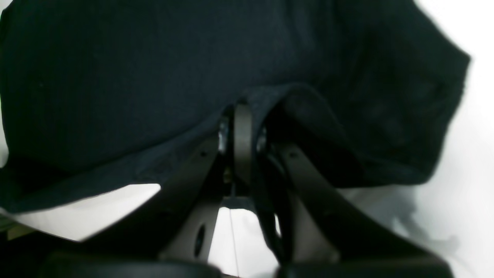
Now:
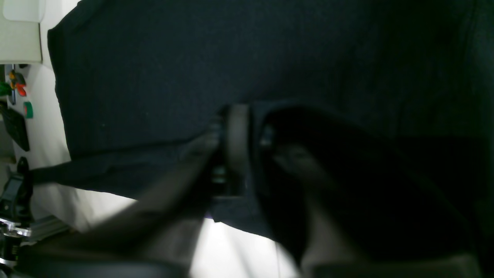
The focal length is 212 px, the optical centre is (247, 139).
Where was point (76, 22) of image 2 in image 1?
out of view
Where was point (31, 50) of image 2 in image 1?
out of view
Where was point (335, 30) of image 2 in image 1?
out of view
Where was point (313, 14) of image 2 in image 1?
out of view
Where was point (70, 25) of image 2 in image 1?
out of view
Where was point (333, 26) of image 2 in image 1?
out of view
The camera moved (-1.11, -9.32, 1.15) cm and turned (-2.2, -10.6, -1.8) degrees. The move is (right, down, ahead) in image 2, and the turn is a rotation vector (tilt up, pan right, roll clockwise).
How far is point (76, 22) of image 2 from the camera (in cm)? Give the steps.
Match in image 1: out of view, so can't triangulate
Estimated depth ≈ 37.3 cm
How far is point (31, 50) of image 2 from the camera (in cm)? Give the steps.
Match in image 1: out of view, so can't triangulate
Estimated depth ≈ 52.4 cm
